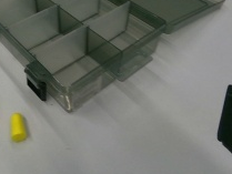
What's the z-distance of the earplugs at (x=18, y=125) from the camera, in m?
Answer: 0.195 m.
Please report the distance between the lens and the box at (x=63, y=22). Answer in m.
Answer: 0.261 m.
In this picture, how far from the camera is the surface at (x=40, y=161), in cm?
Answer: 18.9 cm.
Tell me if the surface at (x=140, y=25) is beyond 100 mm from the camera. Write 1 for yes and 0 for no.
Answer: 1
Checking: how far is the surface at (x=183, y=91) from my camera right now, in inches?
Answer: 9.8 in.
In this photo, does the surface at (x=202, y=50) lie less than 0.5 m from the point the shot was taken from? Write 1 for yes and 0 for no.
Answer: 1
